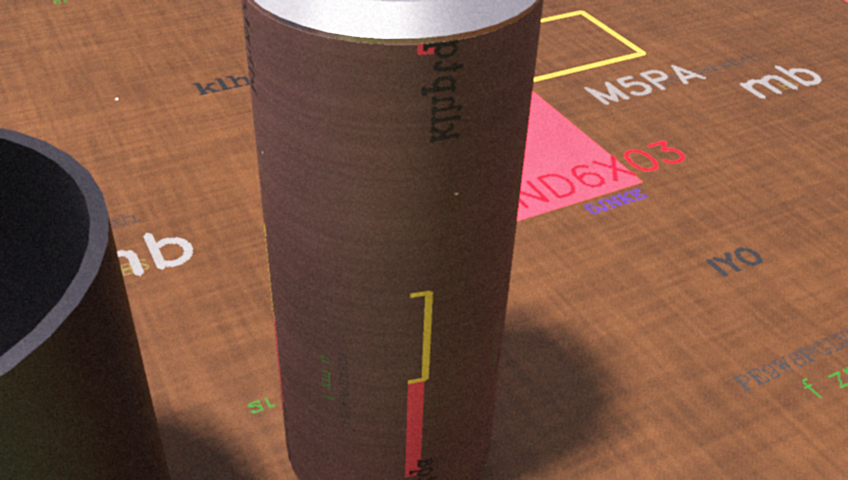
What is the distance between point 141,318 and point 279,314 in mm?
99

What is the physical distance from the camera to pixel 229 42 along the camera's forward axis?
16.42 inches

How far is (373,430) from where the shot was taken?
195 mm

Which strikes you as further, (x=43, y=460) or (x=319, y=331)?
(x=319, y=331)

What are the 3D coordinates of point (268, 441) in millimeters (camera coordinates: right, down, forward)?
(-41, 53, 239)

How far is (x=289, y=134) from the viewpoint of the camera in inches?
6.12

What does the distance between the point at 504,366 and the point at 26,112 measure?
227mm

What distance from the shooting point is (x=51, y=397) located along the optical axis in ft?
0.441

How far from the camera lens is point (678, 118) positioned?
376 mm

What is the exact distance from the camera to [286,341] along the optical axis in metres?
0.194

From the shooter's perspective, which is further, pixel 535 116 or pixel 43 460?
pixel 535 116

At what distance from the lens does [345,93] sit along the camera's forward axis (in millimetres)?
145

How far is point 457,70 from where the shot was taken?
0.144m

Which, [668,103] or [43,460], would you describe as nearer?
[43,460]

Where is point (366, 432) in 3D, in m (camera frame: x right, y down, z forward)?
(-0.012, 0.042, 0.196)

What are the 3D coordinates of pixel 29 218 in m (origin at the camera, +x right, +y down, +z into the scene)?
(-0.079, -0.004, 0.182)

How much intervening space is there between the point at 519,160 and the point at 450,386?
0.171 ft

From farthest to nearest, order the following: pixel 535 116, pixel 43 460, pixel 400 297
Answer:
pixel 535 116 → pixel 400 297 → pixel 43 460

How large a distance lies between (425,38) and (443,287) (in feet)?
0.172

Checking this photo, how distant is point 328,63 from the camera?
142 millimetres

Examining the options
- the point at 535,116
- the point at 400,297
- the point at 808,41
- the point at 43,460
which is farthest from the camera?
the point at 808,41

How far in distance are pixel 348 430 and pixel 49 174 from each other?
81 millimetres

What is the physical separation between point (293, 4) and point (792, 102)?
1.005 ft
